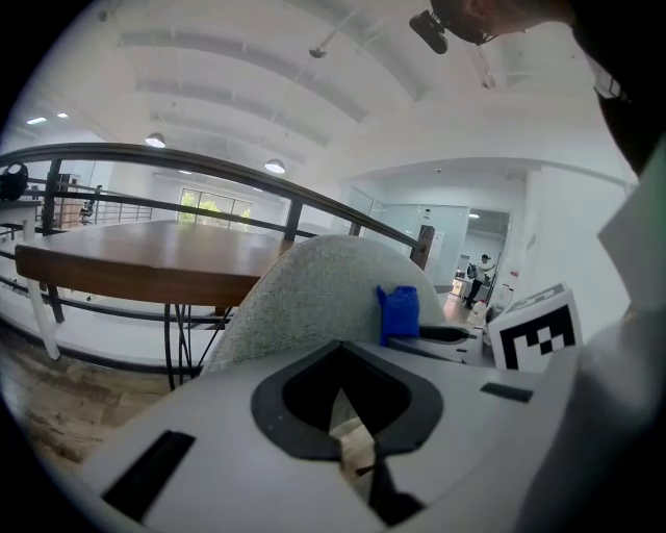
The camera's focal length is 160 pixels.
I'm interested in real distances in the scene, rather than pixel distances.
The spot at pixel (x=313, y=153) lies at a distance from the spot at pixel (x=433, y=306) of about 18.9ft.
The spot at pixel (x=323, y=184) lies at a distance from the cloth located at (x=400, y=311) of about 15.3ft.
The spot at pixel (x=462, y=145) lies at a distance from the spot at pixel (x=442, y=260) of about 8.4ft.
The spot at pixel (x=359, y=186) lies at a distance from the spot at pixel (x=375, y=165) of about 5.4ft.
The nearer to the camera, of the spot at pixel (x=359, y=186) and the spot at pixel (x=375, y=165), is the spot at pixel (x=375, y=165).
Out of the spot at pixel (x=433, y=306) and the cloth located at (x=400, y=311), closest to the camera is the cloth located at (x=400, y=311).
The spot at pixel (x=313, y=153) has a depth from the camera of 14.8ft.
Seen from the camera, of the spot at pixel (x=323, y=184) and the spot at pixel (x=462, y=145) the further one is the spot at pixel (x=323, y=184).
